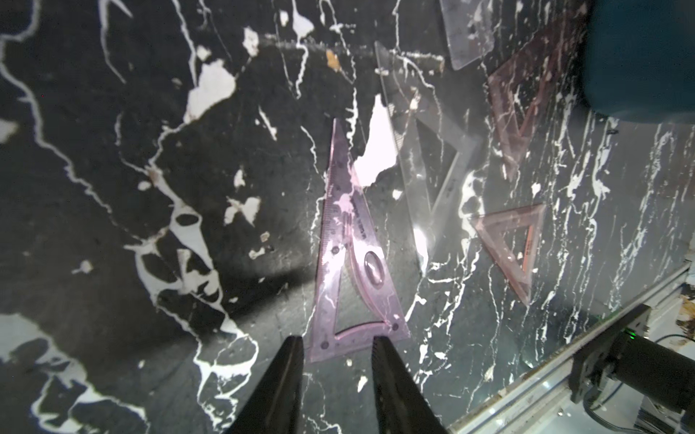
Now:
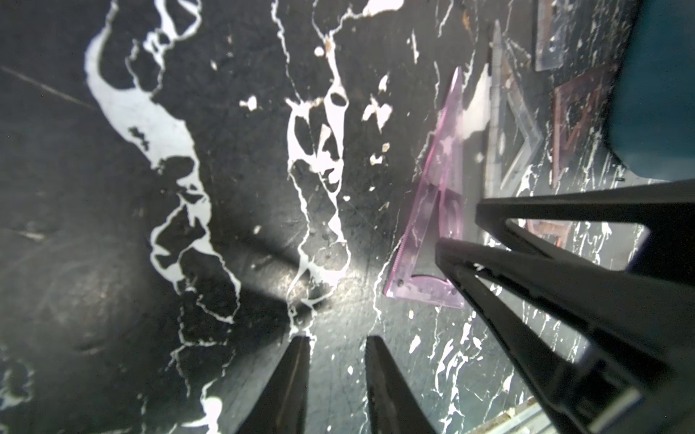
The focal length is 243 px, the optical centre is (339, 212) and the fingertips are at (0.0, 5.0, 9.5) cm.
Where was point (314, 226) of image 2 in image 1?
[204, 337]
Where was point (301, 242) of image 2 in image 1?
[195, 354]
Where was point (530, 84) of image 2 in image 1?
[450, 88]
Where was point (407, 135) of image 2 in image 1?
[289, 213]
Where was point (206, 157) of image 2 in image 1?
[59, 328]
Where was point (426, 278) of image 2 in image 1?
[357, 328]
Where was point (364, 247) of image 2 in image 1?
[272, 330]
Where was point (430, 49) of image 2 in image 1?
[291, 116]
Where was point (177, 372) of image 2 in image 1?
out of view
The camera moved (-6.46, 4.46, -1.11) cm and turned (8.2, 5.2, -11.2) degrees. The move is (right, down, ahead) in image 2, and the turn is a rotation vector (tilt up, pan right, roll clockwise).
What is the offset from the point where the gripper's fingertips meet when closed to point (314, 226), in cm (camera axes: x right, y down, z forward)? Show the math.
Same point in image 1: (204, 337)
Lens distortion: small
Corrected for the turn = (204, 337) rotated by (-8.2, -5.2, 11.2) degrees = (131, 358)
Disparity in x = 131 − 314 = -183 px
Pixels from centre = 131 − 339 = -208 px
Depth = (focal length × move right − pixels from centre × move ahead) ÷ disparity = (243 × (-6.46) − (-208) × (-1.11)) ÷ (-183) = (-1569.78 − 230.88) ÷ (-183) = -1800.66 ÷ (-183) = 9.8 cm
Right of the camera = (x − centre x) × depth ÷ focal length = (314 − 339) × 9.8 ÷ 243 = -1.0 cm
Down from the camera = (y − centre y) × depth ÷ focal length = (226 − 212) × 9.8 ÷ 243 = 0.6 cm
From the fingertips = (right, down, depth) − fingertips = (-1.0, 0.6, 9.8) − (0.0, 5.0, 9.5) = (-1.0, -4.4, 0.3) cm
Between the fingers? no
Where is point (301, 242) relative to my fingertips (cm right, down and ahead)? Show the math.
Same point in image 1: (195, 354)
Lens distortion: small
Corrected for the turn = (195, 354) rotated by (-8.2, -5.2, 11.2) degrees = (113, 378)
Disparity in x = 113 − 301 = -188 px
Pixels from centre = 113 − 339 = -226 px
Depth = (focal length × move right − pixels from centre × move ahead) ÷ disparity = (243 × (-6.46) − (-226) × (-1.11)) ÷ (-188) = (-1569.78 − 250.86) ÷ (-188) = -1820.64 ÷ (-188) = 9.7 cm
Right of the camera = (x − centre x) × depth ÷ focal length = (301 − 339) × 9.7 ÷ 243 = -1.5 cm
Down from the camera = (y − centre y) × depth ÷ focal length = (242 − 212) × 9.7 ÷ 243 = 1.2 cm
From the fingertips = (right, down, depth) − fingertips = (-1.5, 1.2, 9.7) − (0.0, 5.0, 9.5) = (-1.5, -3.8, 0.2) cm
Between the fingers? no
